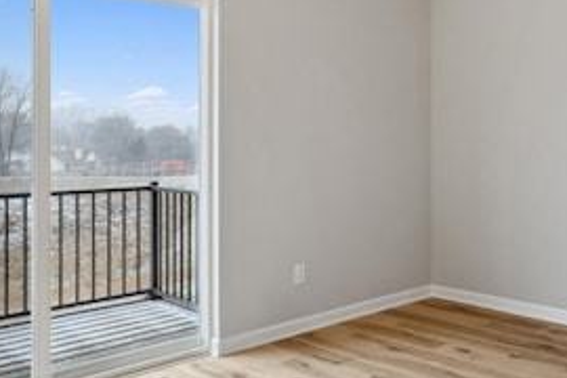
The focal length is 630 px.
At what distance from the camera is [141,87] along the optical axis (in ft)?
11.9

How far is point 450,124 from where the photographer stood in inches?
183

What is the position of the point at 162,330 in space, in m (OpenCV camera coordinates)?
(-0.66, 0.81, 3.99)

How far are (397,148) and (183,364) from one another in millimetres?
2049

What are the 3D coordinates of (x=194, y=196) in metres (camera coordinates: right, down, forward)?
(-0.49, 0.03, 3.89)

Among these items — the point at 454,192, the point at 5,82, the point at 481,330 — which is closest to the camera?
the point at 5,82

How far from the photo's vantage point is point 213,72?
3730mm

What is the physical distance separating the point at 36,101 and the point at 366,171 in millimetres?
2112

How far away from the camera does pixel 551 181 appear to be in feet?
13.0

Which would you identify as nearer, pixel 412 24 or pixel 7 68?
pixel 7 68

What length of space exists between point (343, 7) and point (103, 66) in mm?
1602

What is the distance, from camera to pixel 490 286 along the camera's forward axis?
174 inches

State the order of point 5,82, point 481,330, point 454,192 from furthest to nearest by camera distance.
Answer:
point 454,192, point 481,330, point 5,82

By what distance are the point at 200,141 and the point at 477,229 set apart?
2.09 metres

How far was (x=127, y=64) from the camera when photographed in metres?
3.57

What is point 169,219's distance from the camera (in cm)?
412

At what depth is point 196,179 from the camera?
383 cm

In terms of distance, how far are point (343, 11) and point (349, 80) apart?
472 millimetres

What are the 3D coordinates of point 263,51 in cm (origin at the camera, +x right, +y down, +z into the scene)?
(-10, -84, 387)

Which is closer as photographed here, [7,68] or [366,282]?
[7,68]

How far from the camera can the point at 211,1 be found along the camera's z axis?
371 cm

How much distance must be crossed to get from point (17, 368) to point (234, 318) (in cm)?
107

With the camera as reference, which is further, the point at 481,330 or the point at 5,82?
the point at 481,330
